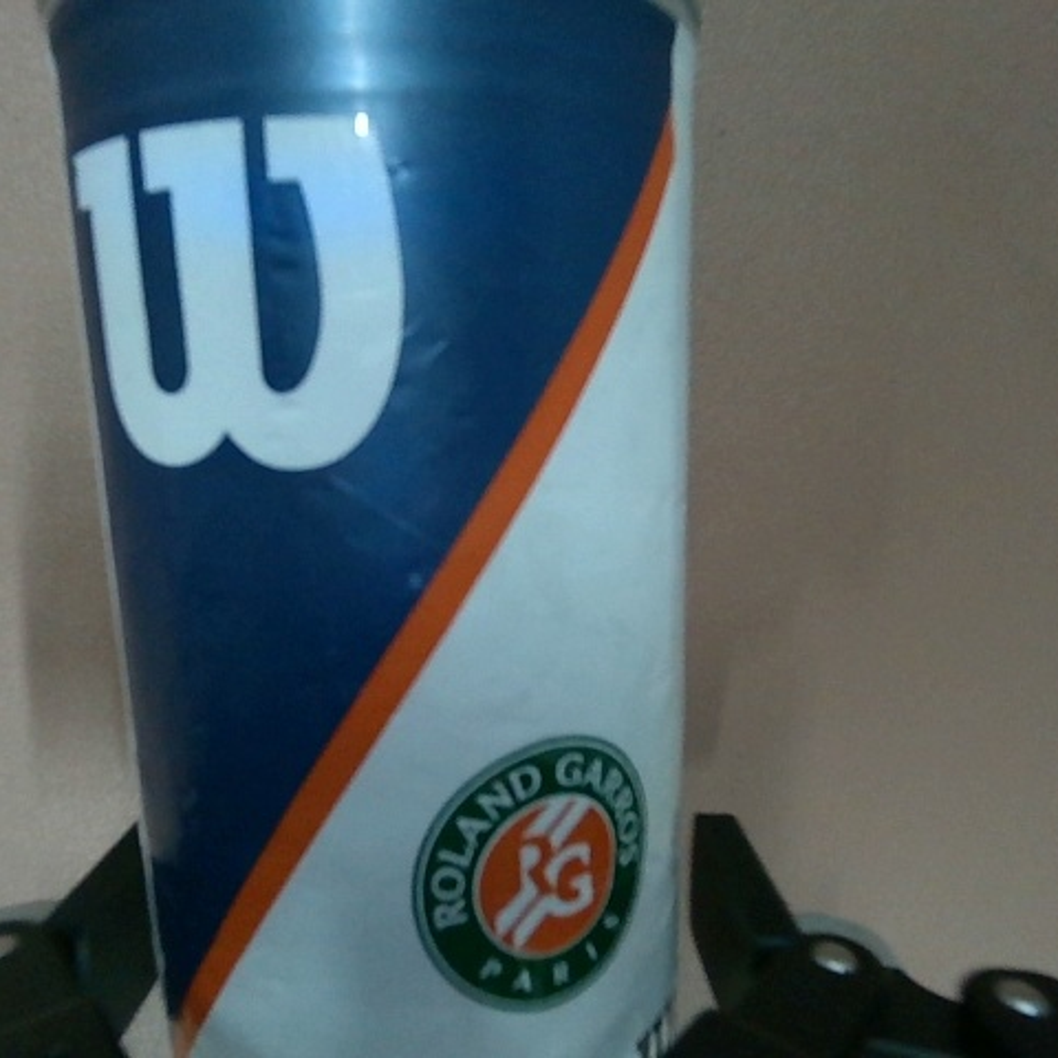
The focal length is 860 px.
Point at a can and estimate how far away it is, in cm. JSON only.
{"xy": [382, 230], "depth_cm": 7.4}
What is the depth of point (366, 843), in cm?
8.5
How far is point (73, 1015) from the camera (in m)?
0.09
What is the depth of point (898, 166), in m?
0.15
